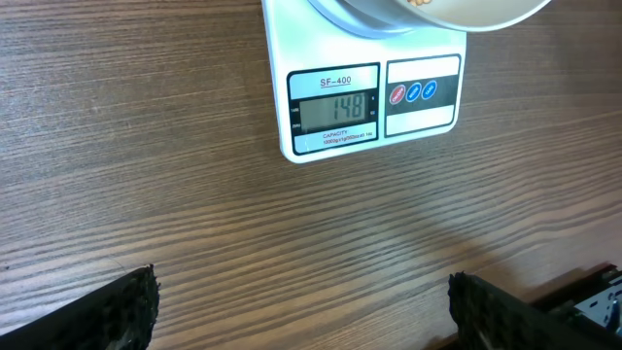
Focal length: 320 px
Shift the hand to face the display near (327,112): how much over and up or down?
1.0 cm right, 1.7 cm up
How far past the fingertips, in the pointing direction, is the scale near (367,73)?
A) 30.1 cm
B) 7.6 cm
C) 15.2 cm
C
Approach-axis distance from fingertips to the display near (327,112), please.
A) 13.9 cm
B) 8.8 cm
A
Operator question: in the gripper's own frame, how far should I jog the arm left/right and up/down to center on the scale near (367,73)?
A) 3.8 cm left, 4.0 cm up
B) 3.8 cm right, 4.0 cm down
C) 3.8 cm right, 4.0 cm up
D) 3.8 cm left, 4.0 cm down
C
